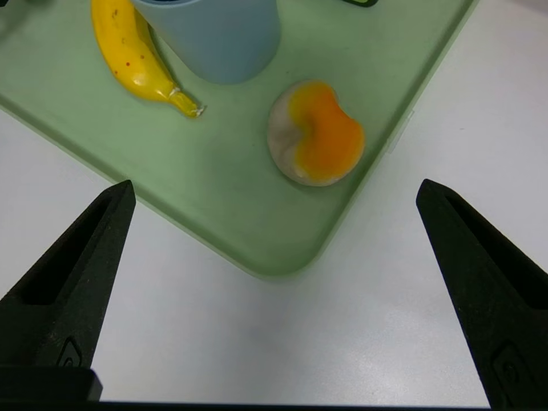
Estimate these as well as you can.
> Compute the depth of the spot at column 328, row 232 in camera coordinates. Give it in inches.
From the lens, the spot at column 328, row 232 is about 9.4 inches away.
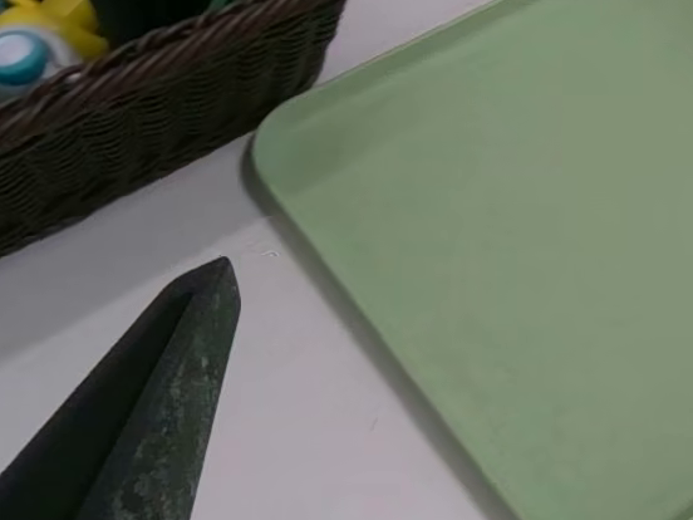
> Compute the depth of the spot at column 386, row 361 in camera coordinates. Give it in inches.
From the lens, the spot at column 386, row 361 is about 13.6 inches away.
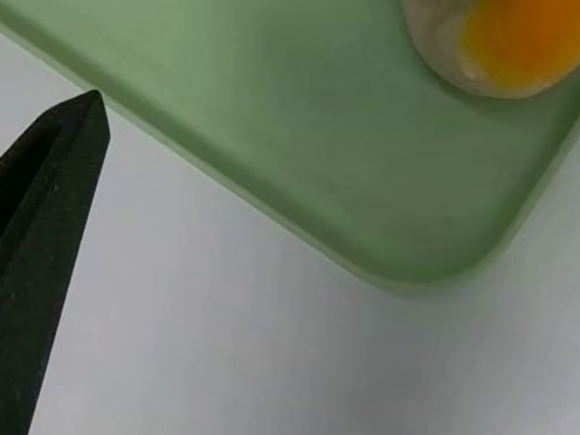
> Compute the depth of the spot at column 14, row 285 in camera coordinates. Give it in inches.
From the lens, the spot at column 14, row 285 is about 3.2 inches away.
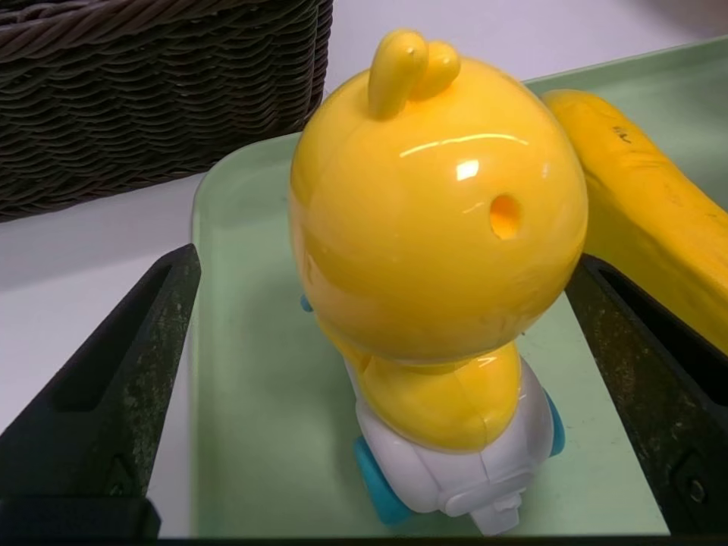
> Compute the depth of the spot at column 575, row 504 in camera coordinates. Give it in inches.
From the lens, the spot at column 575, row 504 is about 5.5 inches away.
